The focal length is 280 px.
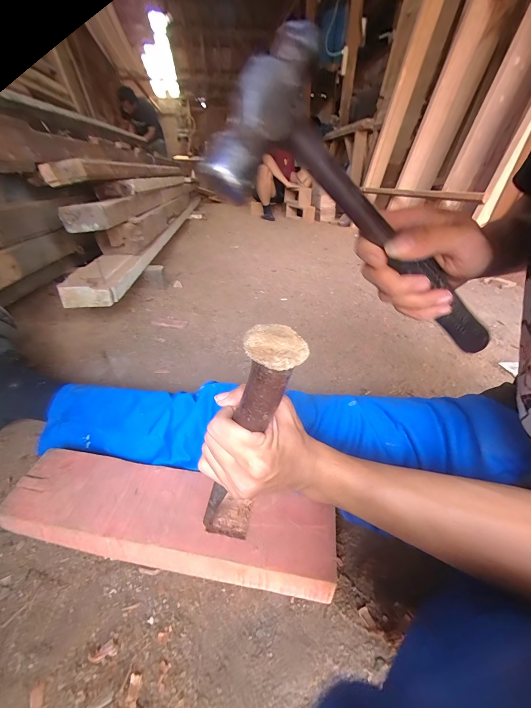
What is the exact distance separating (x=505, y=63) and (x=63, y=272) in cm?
208.8

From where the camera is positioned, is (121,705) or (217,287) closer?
(121,705)

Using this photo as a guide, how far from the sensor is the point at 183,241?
192.0cm

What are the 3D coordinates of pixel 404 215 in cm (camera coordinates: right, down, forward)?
(11.0, -11.0, 22.4)

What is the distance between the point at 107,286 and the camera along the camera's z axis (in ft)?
2.397

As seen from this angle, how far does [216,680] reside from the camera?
0.890 ft

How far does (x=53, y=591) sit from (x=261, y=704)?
0.824ft

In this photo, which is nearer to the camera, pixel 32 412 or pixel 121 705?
pixel 121 705

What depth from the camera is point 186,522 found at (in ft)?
1.117

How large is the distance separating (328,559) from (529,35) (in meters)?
2.192

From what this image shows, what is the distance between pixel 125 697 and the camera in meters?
0.262

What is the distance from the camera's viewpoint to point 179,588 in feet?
1.086

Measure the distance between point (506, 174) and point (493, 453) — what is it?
5.001ft

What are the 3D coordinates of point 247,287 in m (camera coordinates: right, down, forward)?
(-0.079, -0.297, 1.269)

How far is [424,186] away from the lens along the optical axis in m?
1.967

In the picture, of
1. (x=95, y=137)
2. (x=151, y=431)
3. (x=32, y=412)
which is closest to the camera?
(x=151, y=431)

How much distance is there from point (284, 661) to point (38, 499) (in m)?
0.336

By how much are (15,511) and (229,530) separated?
260mm

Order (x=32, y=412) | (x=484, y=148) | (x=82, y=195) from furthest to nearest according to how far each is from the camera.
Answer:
1. (x=484, y=148)
2. (x=82, y=195)
3. (x=32, y=412)

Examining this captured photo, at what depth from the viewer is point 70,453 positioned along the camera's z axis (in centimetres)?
41.1

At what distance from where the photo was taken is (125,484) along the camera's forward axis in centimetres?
37.7

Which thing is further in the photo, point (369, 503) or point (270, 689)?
point (270, 689)

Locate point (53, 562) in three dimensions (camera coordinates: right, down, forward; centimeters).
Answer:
(-25.9, 25.5, 34.6)
